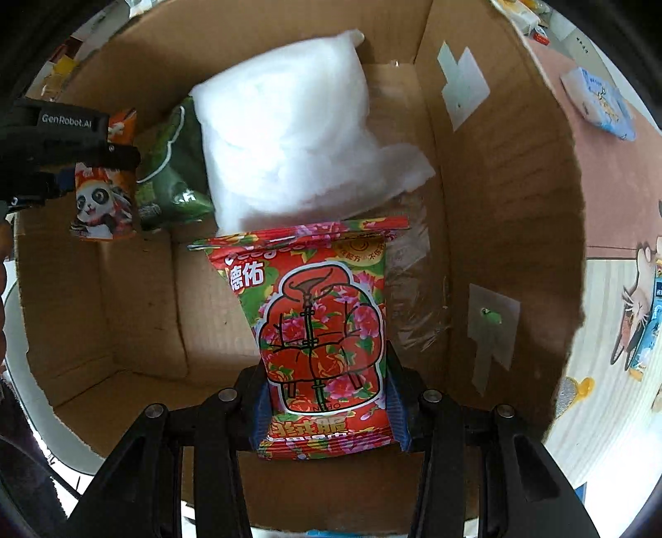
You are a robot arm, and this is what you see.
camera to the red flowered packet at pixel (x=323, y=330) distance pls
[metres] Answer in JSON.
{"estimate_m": 0.094}

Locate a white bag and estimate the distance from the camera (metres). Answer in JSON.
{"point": [290, 132], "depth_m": 0.094}

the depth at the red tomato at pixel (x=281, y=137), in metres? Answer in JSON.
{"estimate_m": null}

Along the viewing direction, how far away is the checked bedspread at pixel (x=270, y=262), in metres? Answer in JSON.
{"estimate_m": null}

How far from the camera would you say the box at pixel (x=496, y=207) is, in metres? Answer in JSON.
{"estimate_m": 0.087}

